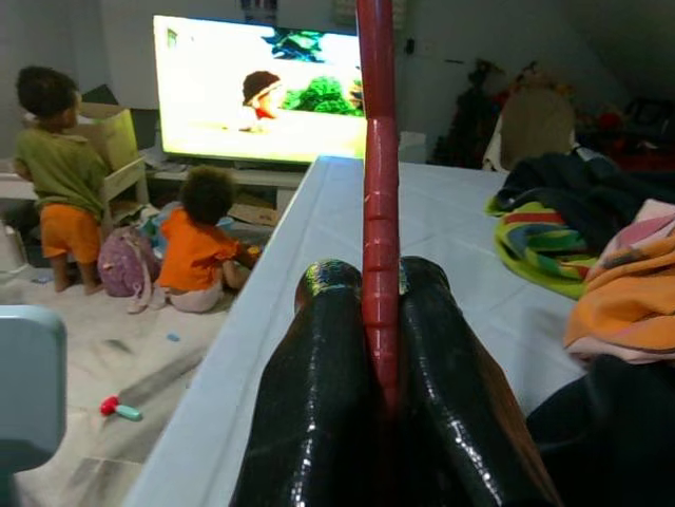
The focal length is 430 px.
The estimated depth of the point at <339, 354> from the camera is 0.063 m.
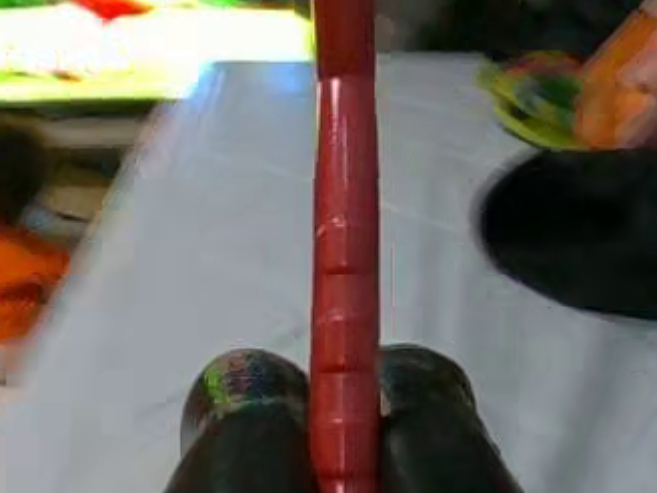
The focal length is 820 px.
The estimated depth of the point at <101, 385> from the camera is 0.236 m.
